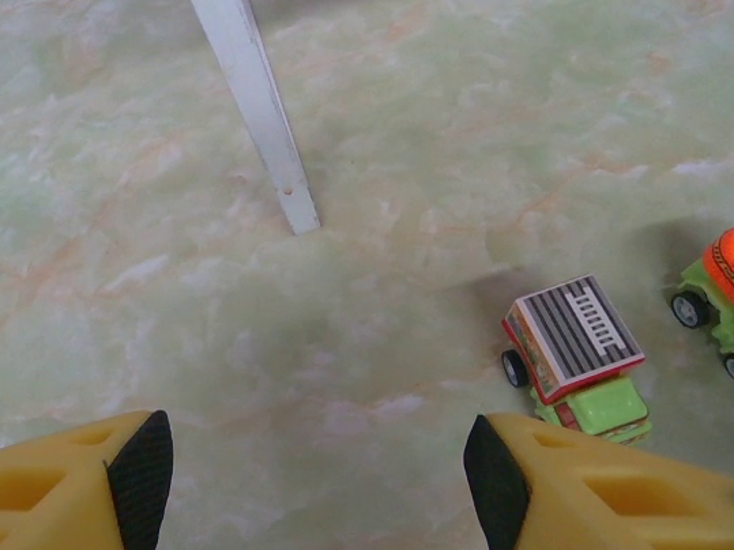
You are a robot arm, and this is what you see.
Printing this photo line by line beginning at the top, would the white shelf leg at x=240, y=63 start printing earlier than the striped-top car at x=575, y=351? yes
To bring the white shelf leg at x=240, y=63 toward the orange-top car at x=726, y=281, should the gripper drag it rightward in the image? yes
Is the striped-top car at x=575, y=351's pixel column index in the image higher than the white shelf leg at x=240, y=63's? yes
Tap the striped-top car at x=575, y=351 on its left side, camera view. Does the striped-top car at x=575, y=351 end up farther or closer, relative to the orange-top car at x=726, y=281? closer
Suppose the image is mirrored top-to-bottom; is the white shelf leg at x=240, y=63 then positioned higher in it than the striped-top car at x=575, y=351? no
